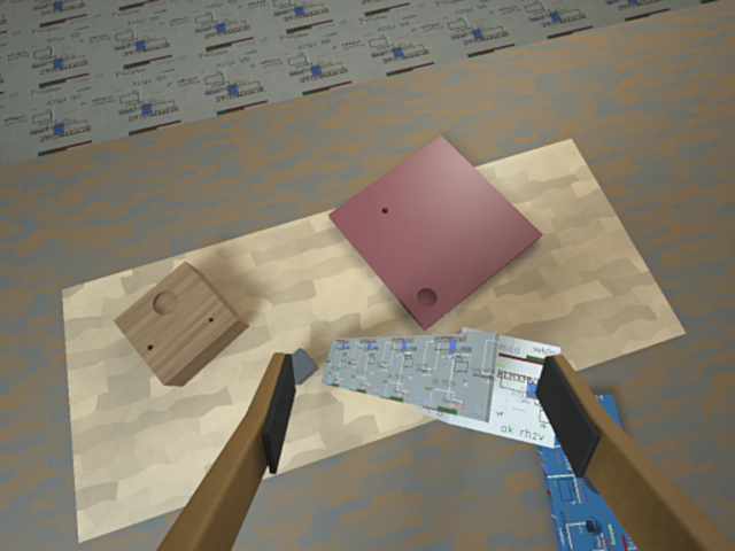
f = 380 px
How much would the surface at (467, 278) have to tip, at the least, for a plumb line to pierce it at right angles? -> 0°
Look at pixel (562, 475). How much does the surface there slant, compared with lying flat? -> 0°
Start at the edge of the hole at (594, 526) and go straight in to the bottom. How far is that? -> 0.9 cm
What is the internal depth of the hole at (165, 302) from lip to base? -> 0.4 cm
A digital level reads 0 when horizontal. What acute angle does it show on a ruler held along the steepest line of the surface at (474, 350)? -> 59°
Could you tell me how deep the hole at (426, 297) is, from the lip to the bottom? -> 0.6 cm
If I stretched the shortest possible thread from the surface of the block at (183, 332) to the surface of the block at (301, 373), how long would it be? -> 5.8 cm
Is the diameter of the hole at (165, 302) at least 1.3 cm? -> yes
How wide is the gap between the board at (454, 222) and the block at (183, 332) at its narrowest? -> 14.0 cm
